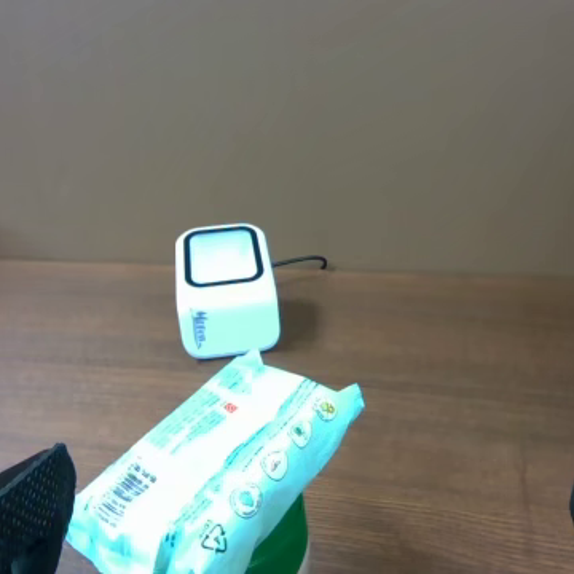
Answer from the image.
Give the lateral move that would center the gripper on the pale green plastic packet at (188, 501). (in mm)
49 mm to the left

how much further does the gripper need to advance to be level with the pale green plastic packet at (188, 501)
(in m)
0.064 m

